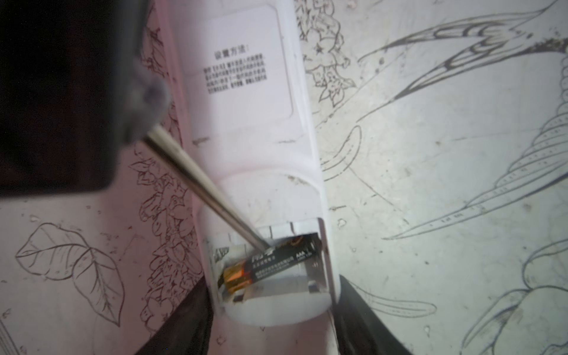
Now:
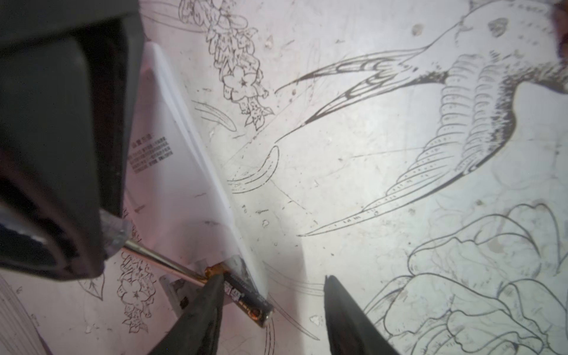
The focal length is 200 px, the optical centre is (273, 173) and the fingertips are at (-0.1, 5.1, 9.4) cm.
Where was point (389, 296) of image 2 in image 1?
[499, 317]
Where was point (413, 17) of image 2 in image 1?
out of view
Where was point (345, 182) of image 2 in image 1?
[444, 171]
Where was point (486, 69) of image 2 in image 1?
out of view
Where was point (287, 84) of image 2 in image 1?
[373, 51]
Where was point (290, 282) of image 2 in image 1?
[372, 300]
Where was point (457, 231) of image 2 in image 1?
out of view
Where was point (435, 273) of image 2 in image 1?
[558, 286]
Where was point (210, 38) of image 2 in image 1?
out of view
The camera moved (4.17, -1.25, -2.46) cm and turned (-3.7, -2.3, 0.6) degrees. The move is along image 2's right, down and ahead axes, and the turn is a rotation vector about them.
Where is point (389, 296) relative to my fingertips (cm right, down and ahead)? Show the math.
Match in image 1: (499, 317)
Lens distortion: small
With the camera's turn undone = (499, 317) rotated by (3.7, 2.3, -0.6) degrees = (509, 302)
Parallax in x = 509 - 389 = 120 px
Pixels from centre = 509 - 273 = 236 px
Depth = (focal length * move right - pixels from centre * move ahead) / parallax = (200 * 4.17 - 236 * (-2.46)) / 120 = (834 - (-580.56)) / 120 = 1414.56 / 120 = 11.8 cm
Right of the camera ~ 6.9 cm
Down from the camera ~ 6.8 cm
Offset = (right, down, depth) - fingertips = (6.9, 6.8, 11.8) - (-0.1, 5.1, 9.4) = (7.0, 1.7, 2.4) cm
Between the fingers? no
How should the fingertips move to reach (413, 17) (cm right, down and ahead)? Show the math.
Match in image 1: out of view, so can't triangulate
Estimated depth ~ 10.2 cm
Right of the camera ~ 7.2 cm
Down from the camera ~ -7.5 cm
Offset = (right, down, depth) - fingertips = (7.2, -7.5, 10.2) - (-0.1, 5.1, 9.4) = (7.3, -12.6, 0.8) cm
Between the fingers? no
